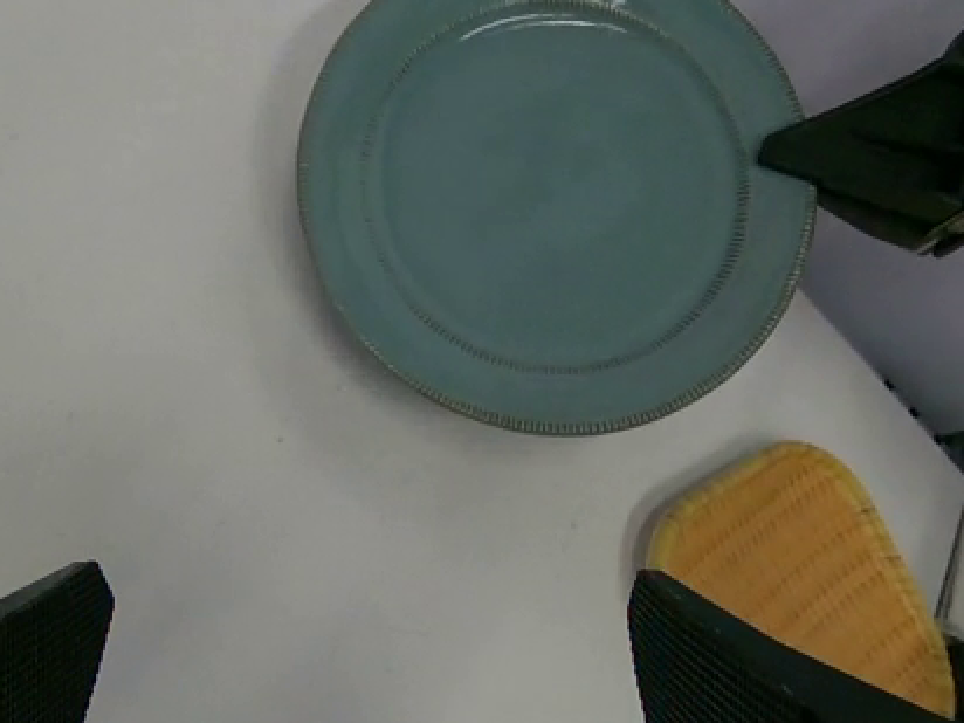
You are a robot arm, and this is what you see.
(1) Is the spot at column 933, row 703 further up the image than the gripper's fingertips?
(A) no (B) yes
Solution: (A)
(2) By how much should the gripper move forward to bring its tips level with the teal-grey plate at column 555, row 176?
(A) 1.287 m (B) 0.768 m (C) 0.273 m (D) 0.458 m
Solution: (C)
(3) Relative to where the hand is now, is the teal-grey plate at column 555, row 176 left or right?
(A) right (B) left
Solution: (A)
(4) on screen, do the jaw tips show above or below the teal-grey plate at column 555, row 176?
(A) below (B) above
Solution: (A)
